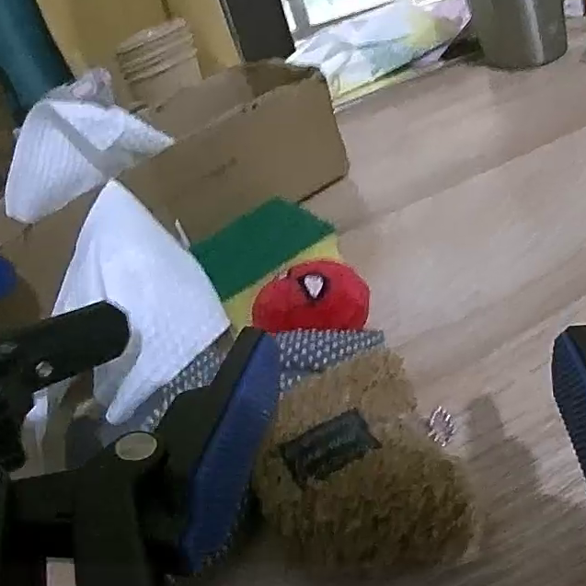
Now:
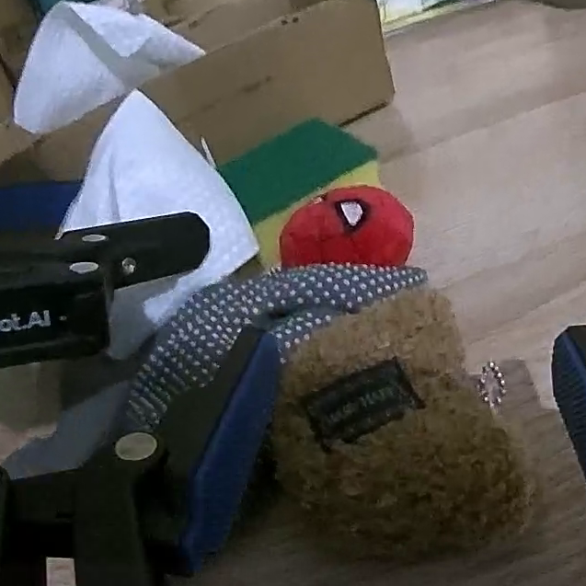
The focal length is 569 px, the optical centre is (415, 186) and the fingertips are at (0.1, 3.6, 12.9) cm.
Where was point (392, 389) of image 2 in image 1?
[354, 434]
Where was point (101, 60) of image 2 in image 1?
[80, 152]
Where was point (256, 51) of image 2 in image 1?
[219, 138]
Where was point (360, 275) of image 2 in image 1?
[324, 339]
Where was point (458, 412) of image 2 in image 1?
[410, 450]
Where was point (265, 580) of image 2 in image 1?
out of view
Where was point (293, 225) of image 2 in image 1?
[262, 299]
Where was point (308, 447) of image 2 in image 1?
[286, 486]
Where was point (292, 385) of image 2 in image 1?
[271, 435]
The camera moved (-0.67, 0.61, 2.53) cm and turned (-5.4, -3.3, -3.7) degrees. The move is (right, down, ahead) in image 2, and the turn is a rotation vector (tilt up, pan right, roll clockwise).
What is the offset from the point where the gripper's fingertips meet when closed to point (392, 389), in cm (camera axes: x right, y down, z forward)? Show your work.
Match in image 1: (354, 434)
Lens distortion: too large to triangulate
Depth by eye ≈ 11.9 cm
Right of the camera ≈ -0.5 cm
Down from the camera ≈ 4.5 cm
Offset = (right, down, depth) - fingertips = (-0.5, 4.5, 11.9) - (0.1, 3.6, 12.9) = (-0.6, 0.9, -1.0) cm
Between the fingers? yes
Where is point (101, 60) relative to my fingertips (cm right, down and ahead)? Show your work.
Match in image 1: (80, 152)
Lens distortion: too large to triangulate
Depth by eye ≈ 21.8 cm
Right of the camera ≈ -13.8 cm
Down from the camera ≈ -5.5 cm
Offset = (right, down, depth) - fingertips = (-13.8, -5.5, 21.8) - (0.1, 3.6, 12.9) = (-13.9, -9.1, 8.9) cm
Between the fingers? no
